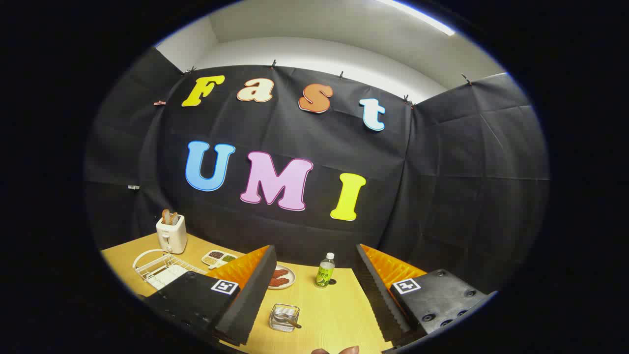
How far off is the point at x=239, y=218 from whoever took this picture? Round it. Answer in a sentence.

Along the camera's viewing axis, the point at x=239, y=218 is 31 in out.

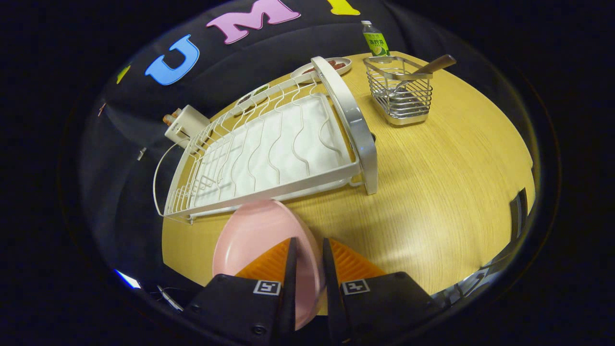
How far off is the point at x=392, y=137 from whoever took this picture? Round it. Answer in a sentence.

Along the camera's viewing axis, the point at x=392, y=137 is 7 in out.

